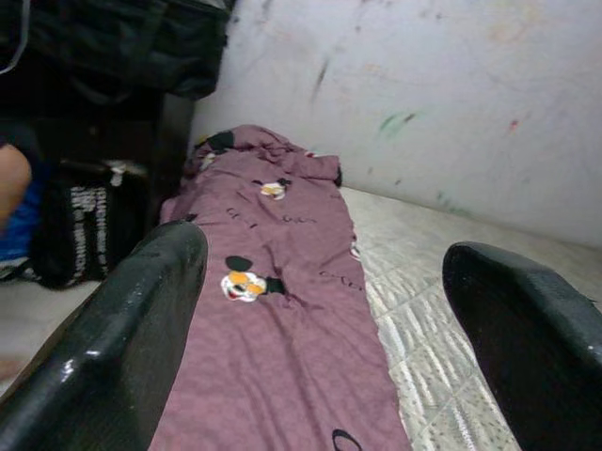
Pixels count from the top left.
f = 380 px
Q1. How far does the camera sit from the spot at (314, 152)?
A1. 140.3cm

Q2. Depth of the spot at (300, 209) from the viewer?
A2. 104.5cm

Q3. What's the depth of the spot at (116, 153) in this frame?
A3. 99.0cm

Q4. Tell me by how much the spot at (84, 178) is farther from the camera than the spot at (499, 370).
A4. 94.0cm

Q5. Please tell me the depth of the spot at (96, 272) as seen from the camera.
A5. 111.8cm

Q6. Guess how far the spot at (62, 253) is from the lens.
A6. 105.9cm

Q7. The spot at (62, 253) to the spot at (314, 152), how far?
A7. 86.5cm

Q8. How far are the spot at (84, 178) and the spot at (300, 209) from each other?
A8. 58.7cm

